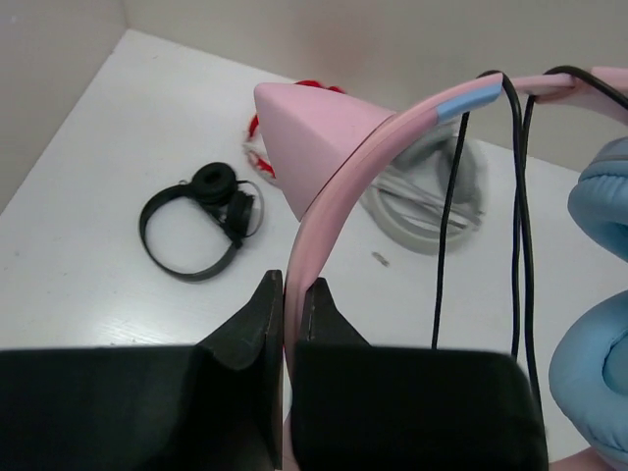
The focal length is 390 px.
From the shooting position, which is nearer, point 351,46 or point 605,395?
point 605,395

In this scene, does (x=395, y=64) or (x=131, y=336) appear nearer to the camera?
(x=131, y=336)

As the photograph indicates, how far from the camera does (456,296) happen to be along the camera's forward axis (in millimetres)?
607

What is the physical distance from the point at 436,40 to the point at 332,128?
57.6 centimetres

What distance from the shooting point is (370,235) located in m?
0.623

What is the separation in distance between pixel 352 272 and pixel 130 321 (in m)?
0.318

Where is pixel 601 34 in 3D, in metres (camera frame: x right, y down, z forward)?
(0.403, -0.286, 0.534)

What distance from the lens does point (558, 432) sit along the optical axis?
1.799 ft

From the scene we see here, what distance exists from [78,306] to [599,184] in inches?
21.91

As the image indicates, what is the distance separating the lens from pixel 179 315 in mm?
518

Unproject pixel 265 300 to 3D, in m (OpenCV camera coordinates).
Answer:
(-0.013, 0.017, 0.106)

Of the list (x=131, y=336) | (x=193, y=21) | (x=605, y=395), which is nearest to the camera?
(x=605, y=395)

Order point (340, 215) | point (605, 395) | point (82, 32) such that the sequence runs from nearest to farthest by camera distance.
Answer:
1. point (340, 215)
2. point (605, 395)
3. point (82, 32)

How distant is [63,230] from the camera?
1.754 feet

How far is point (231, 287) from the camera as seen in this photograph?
546mm

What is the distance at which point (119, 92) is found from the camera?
64.5 centimetres

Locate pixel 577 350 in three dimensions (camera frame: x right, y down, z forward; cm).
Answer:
(11.4, 4.8, 16.5)

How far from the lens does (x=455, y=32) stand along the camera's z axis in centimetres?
57.8

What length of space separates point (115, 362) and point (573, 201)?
0.182 meters

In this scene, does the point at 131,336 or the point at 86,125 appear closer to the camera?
the point at 131,336

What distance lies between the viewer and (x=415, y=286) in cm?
60.1

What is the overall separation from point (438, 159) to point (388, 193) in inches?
4.98

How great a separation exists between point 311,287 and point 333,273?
463 mm
